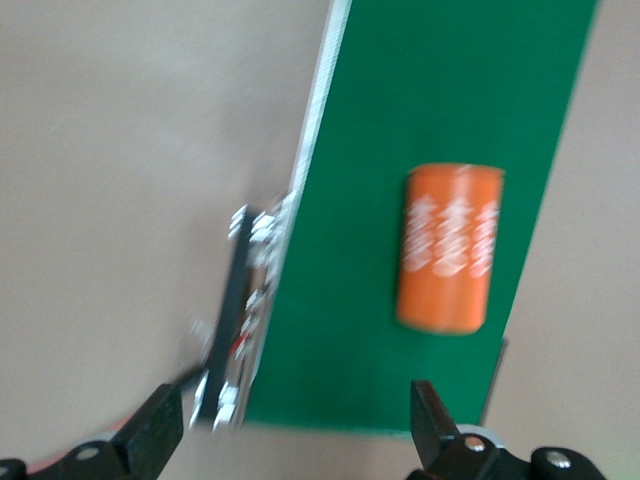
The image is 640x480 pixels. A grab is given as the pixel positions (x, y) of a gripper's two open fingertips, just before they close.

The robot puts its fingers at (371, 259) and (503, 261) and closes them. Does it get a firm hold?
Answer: Yes

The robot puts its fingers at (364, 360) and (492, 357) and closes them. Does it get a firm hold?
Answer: No

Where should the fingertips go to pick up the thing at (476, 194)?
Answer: [[389, 244], [491, 248]]

